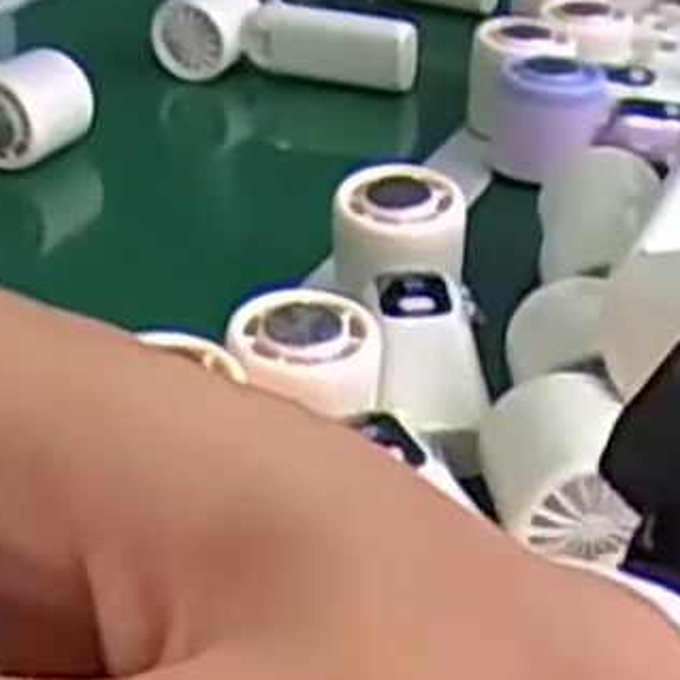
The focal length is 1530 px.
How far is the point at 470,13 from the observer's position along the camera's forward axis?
1.05 m

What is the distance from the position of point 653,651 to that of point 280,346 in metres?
0.33

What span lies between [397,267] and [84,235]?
0.31m

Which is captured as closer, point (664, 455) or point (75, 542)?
point (75, 542)

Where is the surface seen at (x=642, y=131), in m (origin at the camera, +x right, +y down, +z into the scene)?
(0.150, -0.104, 0.761)

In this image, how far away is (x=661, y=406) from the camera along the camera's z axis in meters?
0.24

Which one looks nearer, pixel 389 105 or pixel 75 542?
pixel 75 542

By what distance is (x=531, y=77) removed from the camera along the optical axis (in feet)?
2.50

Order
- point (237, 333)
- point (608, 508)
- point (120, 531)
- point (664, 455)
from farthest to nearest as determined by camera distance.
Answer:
1. point (237, 333)
2. point (608, 508)
3. point (664, 455)
4. point (120, 531)

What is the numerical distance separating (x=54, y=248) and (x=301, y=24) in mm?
203

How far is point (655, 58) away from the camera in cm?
84.6

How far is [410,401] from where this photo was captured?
54.6 centimetres

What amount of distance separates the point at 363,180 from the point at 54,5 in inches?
27.35

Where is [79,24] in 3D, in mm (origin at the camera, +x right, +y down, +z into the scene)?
(-218, -265, 1266)

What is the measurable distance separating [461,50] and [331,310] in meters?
0.57

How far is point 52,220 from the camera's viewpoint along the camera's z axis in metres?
0.86

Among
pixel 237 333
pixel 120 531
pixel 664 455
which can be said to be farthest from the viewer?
pixel 237 333

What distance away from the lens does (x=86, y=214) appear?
873 mm

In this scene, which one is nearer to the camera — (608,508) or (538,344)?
(608,508)

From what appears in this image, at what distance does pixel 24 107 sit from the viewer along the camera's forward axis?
82.9 centimetres

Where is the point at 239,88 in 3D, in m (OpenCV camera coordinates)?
(-0.064, -0.160, 0.964)

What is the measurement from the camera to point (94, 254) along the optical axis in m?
0.88

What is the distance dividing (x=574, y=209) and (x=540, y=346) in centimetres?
9.3
